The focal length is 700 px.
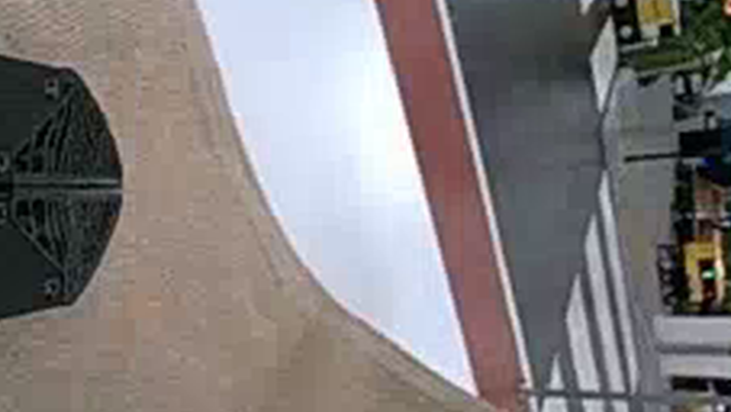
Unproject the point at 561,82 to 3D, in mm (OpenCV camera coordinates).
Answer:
(1471, -934, 5238)

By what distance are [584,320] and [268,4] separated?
5133 millimetres

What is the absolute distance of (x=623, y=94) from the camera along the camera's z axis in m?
7.900

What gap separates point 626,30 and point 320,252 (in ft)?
29.591

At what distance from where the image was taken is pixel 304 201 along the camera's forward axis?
0.350m

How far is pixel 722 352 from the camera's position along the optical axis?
285.48 inches

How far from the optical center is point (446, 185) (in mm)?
2858

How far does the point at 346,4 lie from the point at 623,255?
701.2cm

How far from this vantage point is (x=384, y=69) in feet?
1.438

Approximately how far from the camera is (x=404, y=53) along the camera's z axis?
2.587 metres

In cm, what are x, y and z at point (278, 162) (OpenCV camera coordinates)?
(-4.2, -2.1, 33.3)

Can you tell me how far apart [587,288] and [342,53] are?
5.327 meters

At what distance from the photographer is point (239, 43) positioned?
12.34 inches

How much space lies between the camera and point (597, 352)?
17.952ft

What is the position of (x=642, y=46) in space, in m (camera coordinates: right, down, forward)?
(3.345, -1.934, 8.421)

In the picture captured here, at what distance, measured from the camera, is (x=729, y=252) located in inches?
425.21

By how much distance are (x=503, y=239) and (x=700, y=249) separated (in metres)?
6.413
